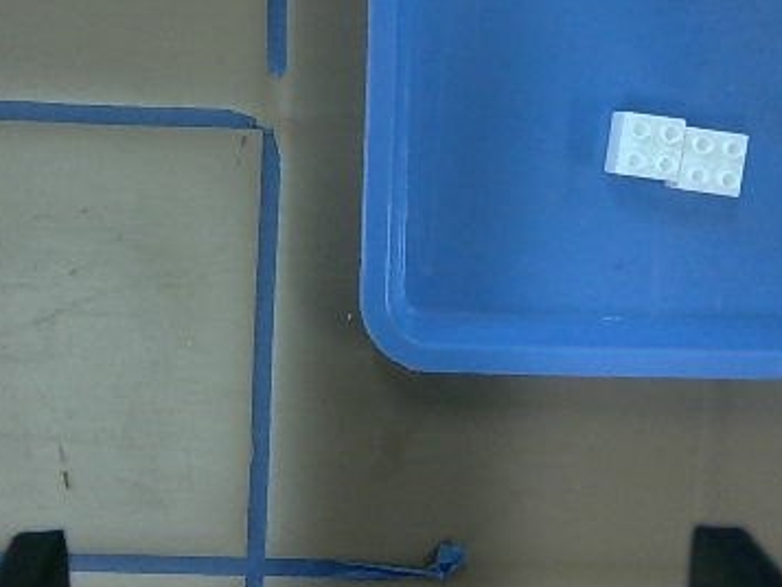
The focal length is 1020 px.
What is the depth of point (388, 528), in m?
0.549
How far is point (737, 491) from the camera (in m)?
0.551
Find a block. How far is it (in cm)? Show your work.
Position in the image: (642, 147)
Opposite edges: (610, 141), (680, 151)
Size in pixels = sqrt((680 - 610)^2 + (151 - 141)^2) = 71 px
Real size: about 3.5 cm
Distance from the camera = focal length * real size / size in pixels = 1020 * 3.5 / 71 = 50.3 cm
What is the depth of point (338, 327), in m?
0.542
